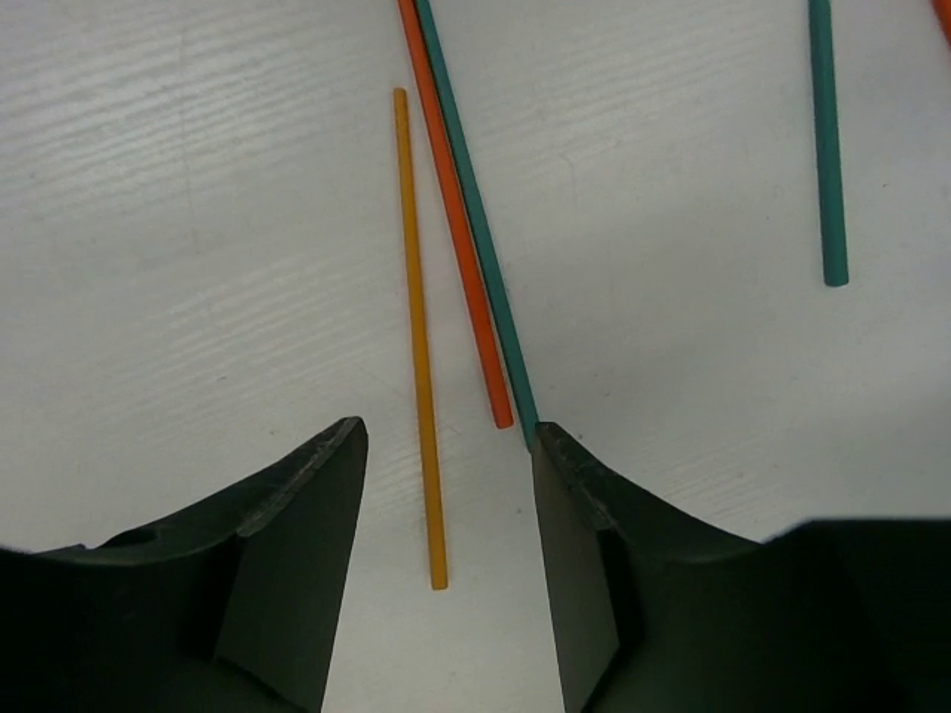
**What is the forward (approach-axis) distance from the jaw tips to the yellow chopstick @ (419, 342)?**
5.7 cm.

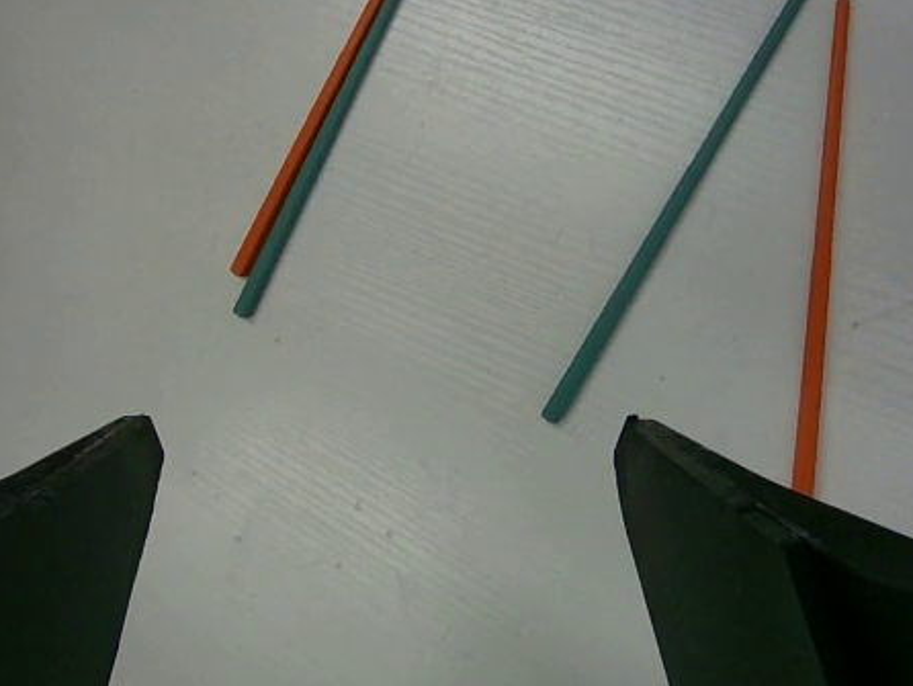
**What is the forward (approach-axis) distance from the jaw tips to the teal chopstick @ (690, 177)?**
13.8 cm.

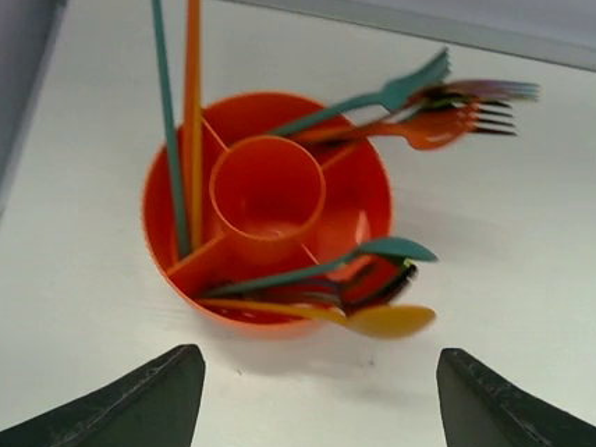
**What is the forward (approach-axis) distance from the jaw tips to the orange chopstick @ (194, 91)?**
19.4 cm.

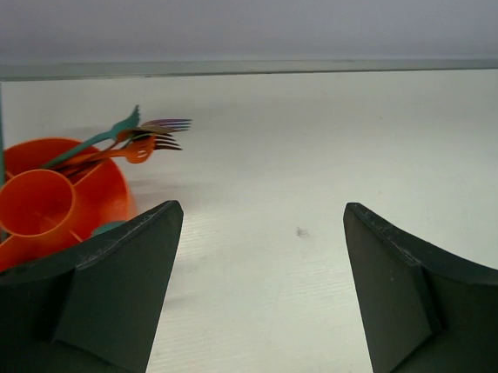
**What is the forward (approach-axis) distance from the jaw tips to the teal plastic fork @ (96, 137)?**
15.1 cm.

